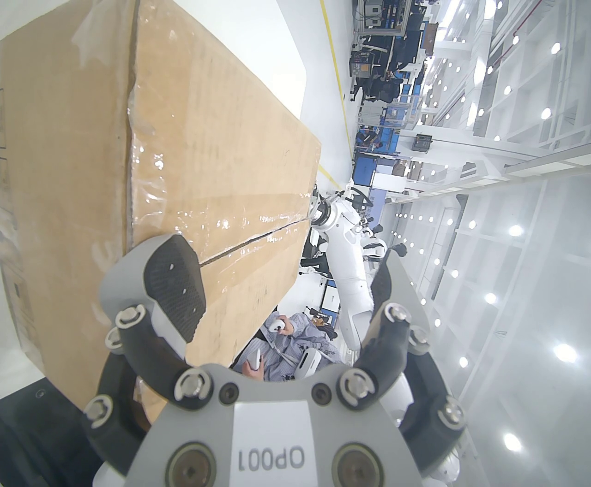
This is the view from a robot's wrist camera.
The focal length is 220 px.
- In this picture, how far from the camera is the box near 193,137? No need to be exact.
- 10 cm.
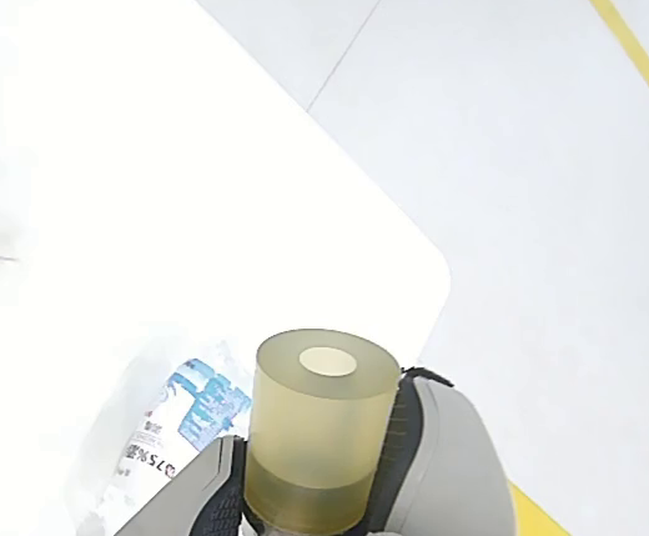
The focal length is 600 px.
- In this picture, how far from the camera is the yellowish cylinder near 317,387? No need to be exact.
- 10 cm.
